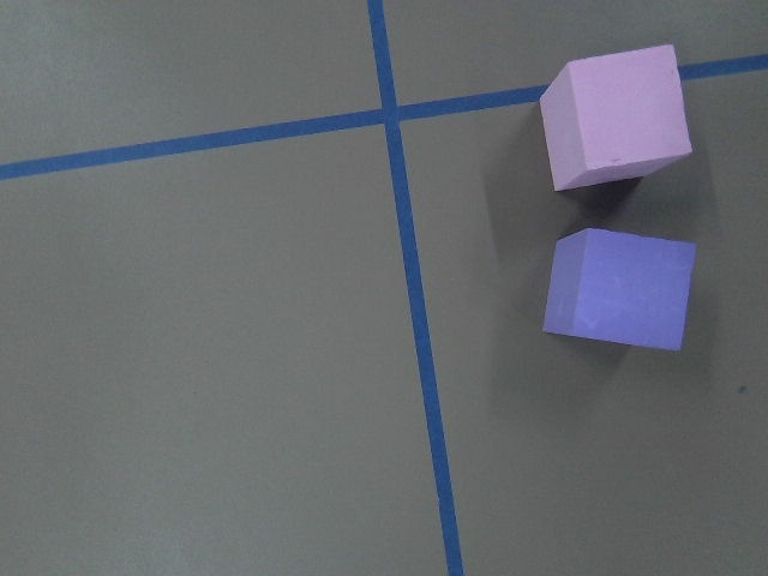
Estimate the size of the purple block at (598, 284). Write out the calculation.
Physical size ≈ 8.0 cm
Edges: (550, 277), (687, 297)
Size in the image = √((687 − 550)² + (297 − 277)²) = 138 px
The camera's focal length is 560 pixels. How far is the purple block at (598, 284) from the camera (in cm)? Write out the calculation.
Depth = focal length × physical size / size in the image = 560 × 8.0 / 138 = 32.5 cm
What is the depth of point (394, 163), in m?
0.373
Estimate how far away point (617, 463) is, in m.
0.369
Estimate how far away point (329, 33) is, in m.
0.374
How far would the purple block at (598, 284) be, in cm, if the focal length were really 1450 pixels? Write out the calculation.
Depth = focal length × physical size / size in the image = 1450 × 8.0 / 138 = 84.1 cm
